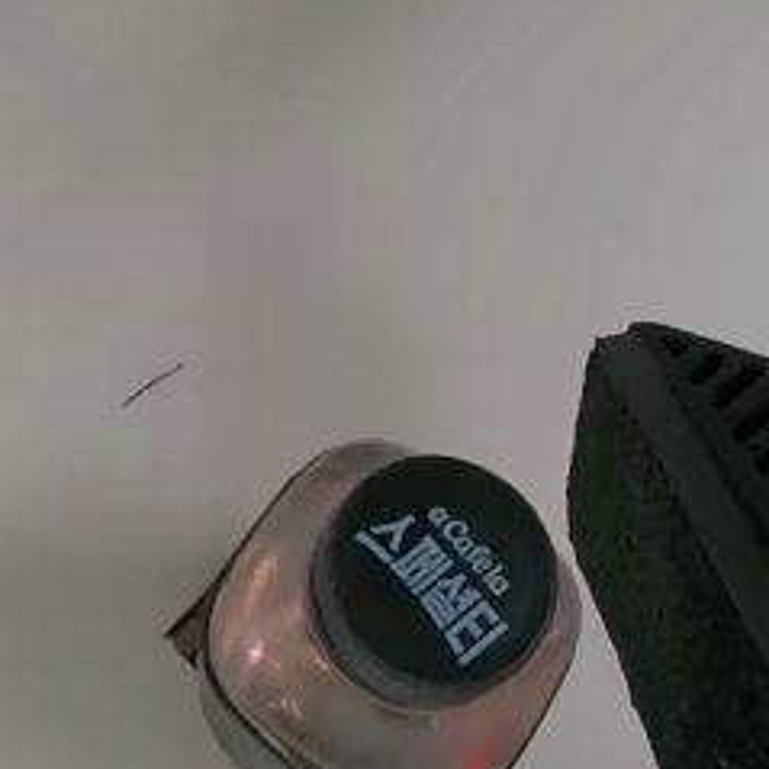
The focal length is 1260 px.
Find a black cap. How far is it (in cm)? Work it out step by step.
Location: (435, 580)
Edges: (365, 686), (502, 480)
Size in the image = √((502 − 365)² + (686 − 480)²) = 247 px
Physical size ≈ 4.0 cm
Distance = focal length × physical size ÷ size in the image = 1260 × 4.0 ÷ 247 = 20.4 cm
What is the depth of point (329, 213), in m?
0.42
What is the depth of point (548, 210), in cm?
42.1
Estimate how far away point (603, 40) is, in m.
0.45
